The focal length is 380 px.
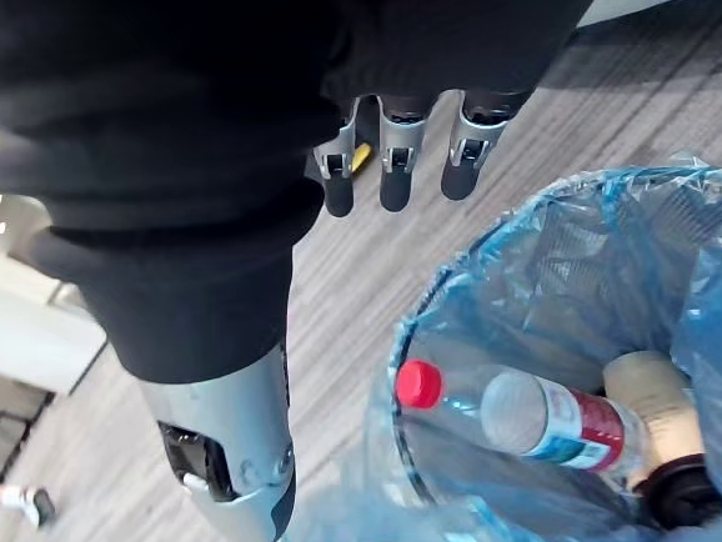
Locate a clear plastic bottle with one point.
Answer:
(537, 421)

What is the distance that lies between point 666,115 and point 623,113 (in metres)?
0.061

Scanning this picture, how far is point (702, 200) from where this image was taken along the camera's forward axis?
0.207 m

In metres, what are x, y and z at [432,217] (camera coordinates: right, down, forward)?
(0.143, -0.106, 0.767)

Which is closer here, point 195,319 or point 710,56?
point 195,319

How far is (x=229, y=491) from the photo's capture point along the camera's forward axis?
8.0cm

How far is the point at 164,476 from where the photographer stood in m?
0.929

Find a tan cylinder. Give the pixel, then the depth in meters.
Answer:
(656,402), 0.329 meters

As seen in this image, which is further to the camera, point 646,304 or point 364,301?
point 364,301

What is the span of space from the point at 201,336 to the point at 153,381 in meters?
0.015

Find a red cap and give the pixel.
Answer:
(419,384)

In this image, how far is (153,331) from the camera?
56 mm

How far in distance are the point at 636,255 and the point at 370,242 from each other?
62.8cm

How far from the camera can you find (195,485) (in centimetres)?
7.8

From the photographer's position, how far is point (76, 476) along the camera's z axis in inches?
53.31

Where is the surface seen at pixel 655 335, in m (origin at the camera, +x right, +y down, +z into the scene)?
(0.252, 0.056, 0.338)

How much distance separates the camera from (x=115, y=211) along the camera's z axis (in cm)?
4.6

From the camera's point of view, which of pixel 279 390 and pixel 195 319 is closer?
pixel 195 319

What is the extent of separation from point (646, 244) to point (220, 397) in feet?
0.957

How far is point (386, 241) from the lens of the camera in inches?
32.64
